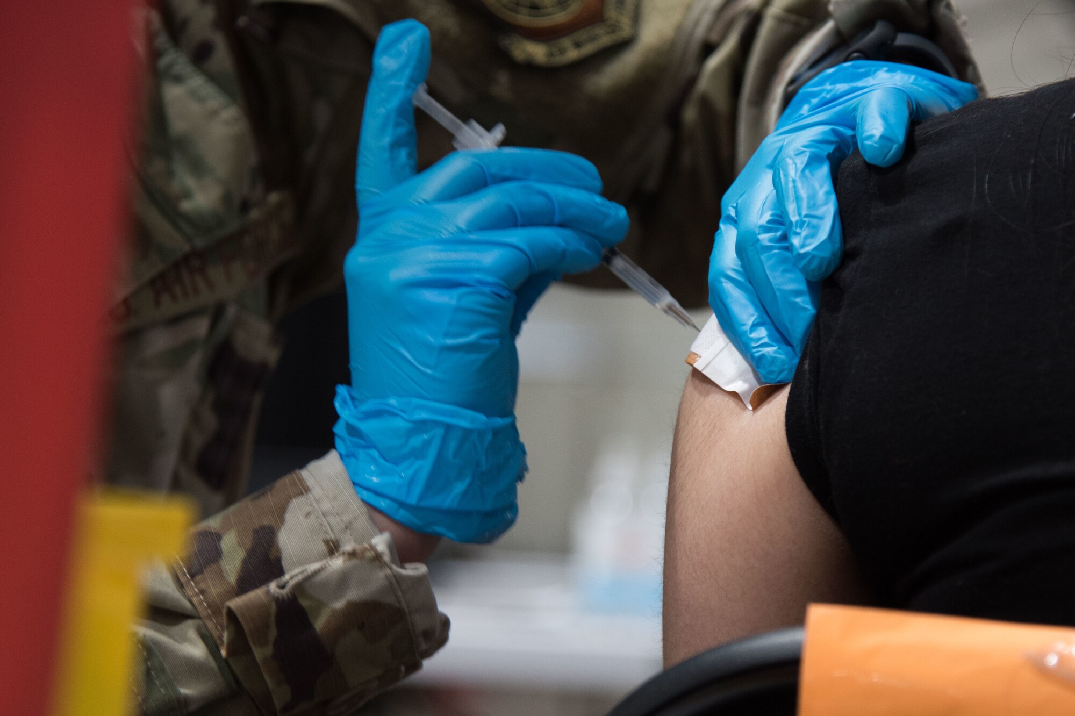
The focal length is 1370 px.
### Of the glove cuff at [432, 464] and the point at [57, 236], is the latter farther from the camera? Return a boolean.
false

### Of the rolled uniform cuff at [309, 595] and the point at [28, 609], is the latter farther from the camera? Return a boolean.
false

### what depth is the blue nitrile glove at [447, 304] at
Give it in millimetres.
548mm

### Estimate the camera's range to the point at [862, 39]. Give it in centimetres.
58.9cm

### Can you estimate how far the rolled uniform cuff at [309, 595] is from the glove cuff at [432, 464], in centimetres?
7.1cm

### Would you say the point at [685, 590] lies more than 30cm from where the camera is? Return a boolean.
true

